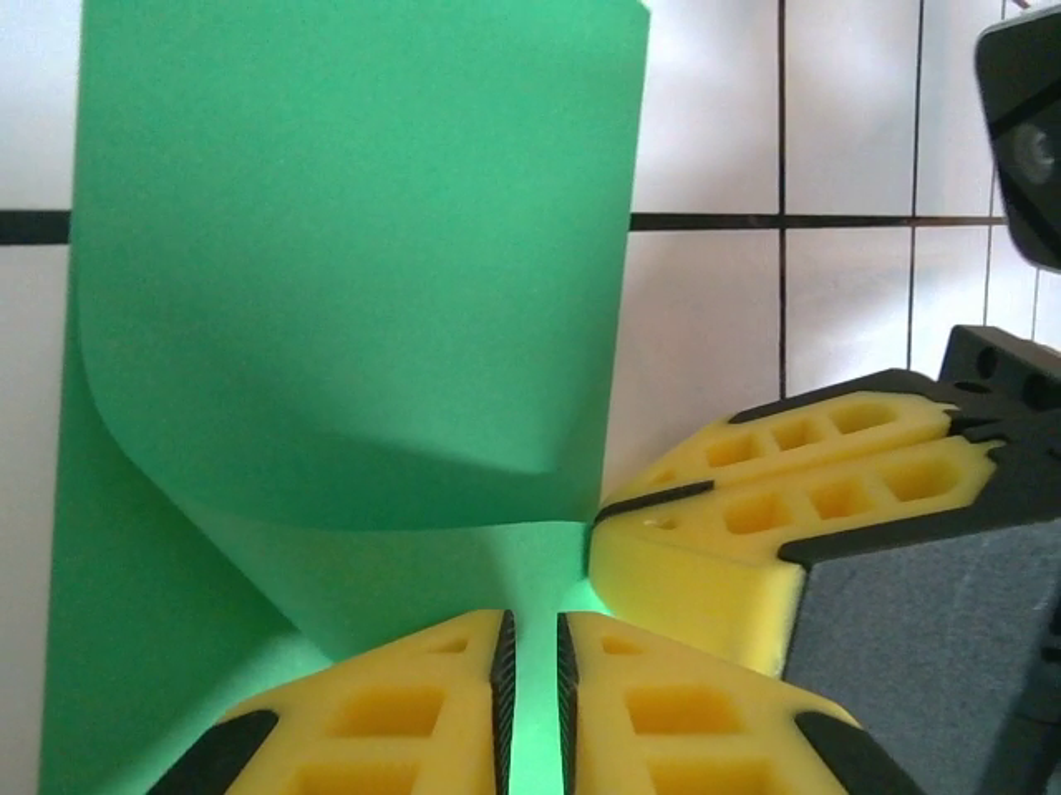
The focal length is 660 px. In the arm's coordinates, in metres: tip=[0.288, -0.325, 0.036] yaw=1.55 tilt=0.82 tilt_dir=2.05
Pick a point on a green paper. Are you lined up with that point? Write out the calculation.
Green paper: at (352, 211)
Where the gripper would land if lowered vertically: (449, 597)
Offset right in the picture ≈ -0.013 m
Offset up in the picture ≈ 0.063 m
Picture right, in the arm's axes = (cos(yaw), sin(yaw)) = (cos(1.55), sin(1.55)) = (0.021, 1.000)
Picture up, in the arm's axes = (-sin(yaw), cos(yaw)) = (-1.000, 0.021)
Move = offset right * picture right + offset up * picture up = -0.013 * (0.021, 1.000) + 0.063 * (-1.000, 0.021) = (-0.063, -0.012) m
New position = tip + move = (0.288, -0.325) + (-0.063, -0.012) = (0.225, -0.337) m
Distance to move = sqrt((-0.063)^2 + (-0.012)^2) = 0.064 m
Lined up (within 0.02 m)? 0.064 >= 0.02, so no
